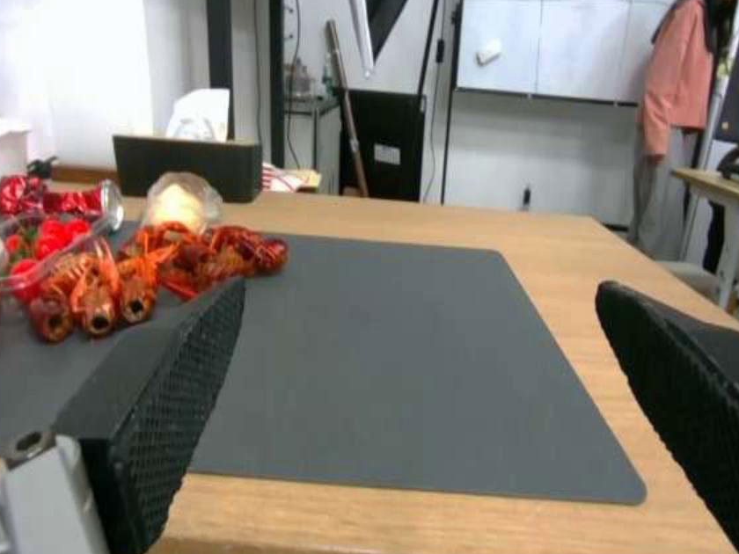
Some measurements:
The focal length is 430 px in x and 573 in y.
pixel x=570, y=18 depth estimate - 8 feet
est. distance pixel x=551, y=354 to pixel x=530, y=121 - 9 feet
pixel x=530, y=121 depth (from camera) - 9 feet
